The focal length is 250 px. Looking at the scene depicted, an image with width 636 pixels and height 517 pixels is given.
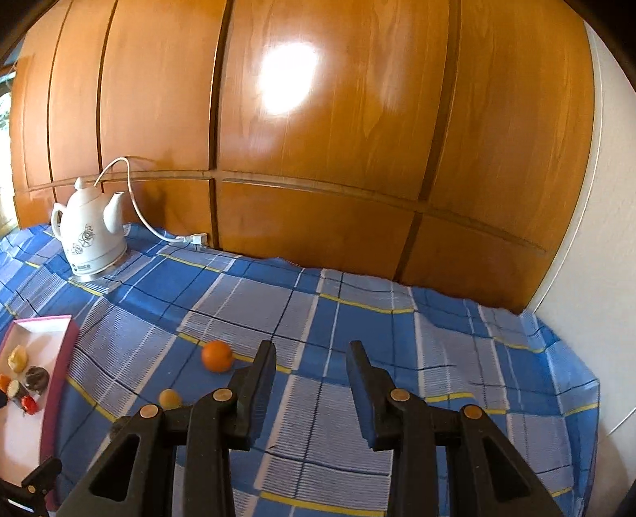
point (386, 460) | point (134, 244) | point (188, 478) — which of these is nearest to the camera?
point (188, 478)

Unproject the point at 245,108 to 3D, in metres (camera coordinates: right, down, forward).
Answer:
(-0.122, -0.262, 0.363)

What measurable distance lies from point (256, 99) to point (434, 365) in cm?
49.7

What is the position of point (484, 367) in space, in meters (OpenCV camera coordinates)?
(0.275, 0.169, 0.313)

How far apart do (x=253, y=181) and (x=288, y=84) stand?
18.8 centimetres

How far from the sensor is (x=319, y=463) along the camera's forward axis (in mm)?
187

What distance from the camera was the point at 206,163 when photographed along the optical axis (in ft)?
1.384

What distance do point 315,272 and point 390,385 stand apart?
38.5 cm

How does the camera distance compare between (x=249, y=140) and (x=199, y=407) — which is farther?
(x=249, y=140)

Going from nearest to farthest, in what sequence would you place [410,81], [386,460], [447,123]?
[386,460] < [410,81] < [447,123]

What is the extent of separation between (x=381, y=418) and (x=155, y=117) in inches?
23.04

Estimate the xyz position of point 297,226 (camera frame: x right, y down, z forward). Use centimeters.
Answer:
(-3.8, -5.9, 46.5)

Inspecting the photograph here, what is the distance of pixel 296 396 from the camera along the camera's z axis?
10.02 inches

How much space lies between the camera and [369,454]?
0.654 ft

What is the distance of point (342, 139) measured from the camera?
0.375m

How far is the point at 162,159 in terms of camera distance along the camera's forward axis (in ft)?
1.390

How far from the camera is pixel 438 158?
0.362m

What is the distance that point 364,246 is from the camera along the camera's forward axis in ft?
1.525

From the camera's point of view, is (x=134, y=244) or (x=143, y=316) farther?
(x=134, y=244)

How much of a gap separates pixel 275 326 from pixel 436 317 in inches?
11.12

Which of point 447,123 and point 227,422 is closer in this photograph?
point 227,422

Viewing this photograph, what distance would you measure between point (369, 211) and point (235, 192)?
0.251 meters

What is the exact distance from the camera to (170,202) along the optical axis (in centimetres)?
47.2
